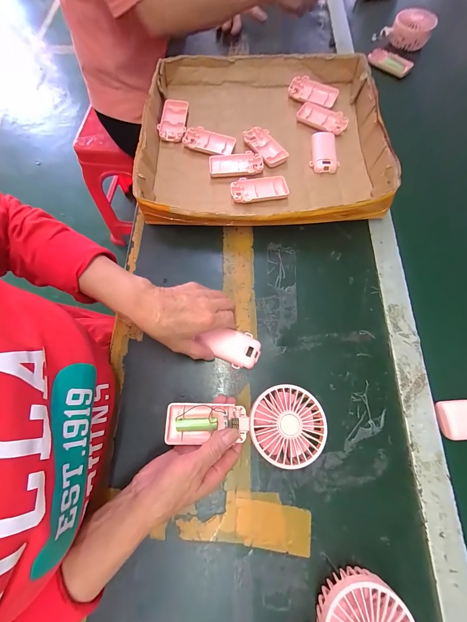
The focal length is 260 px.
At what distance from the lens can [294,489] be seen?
0.315 m

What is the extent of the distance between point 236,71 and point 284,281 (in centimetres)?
44.1

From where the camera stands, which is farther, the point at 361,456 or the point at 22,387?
the point at 361,456

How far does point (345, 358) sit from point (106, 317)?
378mm

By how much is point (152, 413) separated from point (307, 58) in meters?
0.683

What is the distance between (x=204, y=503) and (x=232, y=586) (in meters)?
0.082

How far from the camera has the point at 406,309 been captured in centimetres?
38.2

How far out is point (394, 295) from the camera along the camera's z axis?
0.389 metres

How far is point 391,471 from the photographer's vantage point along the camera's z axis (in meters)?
0.320

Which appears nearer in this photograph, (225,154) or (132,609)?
(132,609)

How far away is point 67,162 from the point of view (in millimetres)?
1362

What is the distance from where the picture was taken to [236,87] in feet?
1.718

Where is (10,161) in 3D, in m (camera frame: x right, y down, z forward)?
(-1.155, -0.777, 1.353)

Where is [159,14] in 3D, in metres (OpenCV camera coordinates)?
(-0.126, -0.507, 0.446)

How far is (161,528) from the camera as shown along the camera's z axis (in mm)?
297

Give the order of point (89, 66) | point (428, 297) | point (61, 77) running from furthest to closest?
point (61, 77) → point (89, 66) → point (428, 297)

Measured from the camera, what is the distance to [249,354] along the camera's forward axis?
1.168ft

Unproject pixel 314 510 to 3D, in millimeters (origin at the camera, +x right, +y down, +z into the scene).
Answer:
(96, 236, 308)

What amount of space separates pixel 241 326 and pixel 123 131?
0.718m

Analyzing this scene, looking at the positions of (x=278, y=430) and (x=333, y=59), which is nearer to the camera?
(x=278, y=430)

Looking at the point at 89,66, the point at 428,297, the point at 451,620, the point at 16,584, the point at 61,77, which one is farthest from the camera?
the point at 61,77

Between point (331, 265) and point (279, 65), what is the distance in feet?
1.368

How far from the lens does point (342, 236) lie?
426 millimetres
